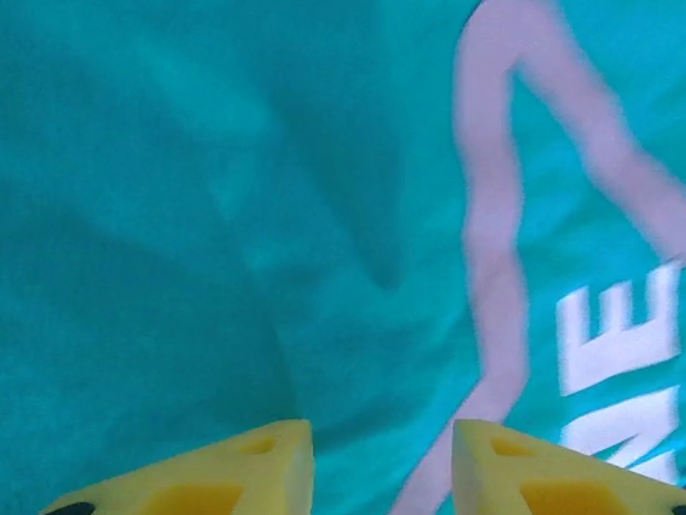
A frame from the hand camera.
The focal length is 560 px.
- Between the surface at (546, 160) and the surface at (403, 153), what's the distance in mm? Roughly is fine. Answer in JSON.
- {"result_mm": 32}
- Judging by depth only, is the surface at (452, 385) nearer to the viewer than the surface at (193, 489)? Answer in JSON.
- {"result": false}
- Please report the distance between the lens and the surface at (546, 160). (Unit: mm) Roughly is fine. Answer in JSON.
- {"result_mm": 107}
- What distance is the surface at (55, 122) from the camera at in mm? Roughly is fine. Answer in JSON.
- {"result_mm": 75}
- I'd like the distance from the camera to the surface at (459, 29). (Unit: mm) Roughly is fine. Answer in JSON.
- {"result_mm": 95}
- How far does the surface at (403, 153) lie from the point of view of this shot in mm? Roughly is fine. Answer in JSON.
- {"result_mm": 94}
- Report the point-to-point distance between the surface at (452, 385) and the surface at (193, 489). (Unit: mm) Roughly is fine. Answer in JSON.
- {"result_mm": 53}
